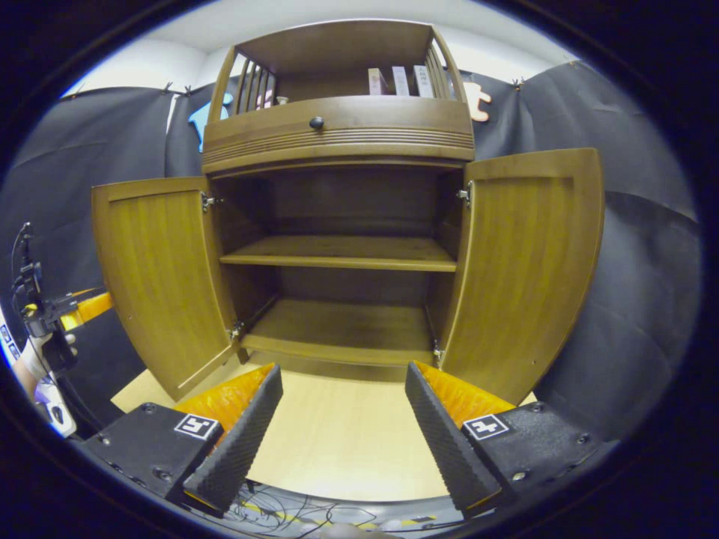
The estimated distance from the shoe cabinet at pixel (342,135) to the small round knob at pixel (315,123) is 6 cm.
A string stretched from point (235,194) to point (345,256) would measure 35 cm.
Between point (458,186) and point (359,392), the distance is 62 cm.
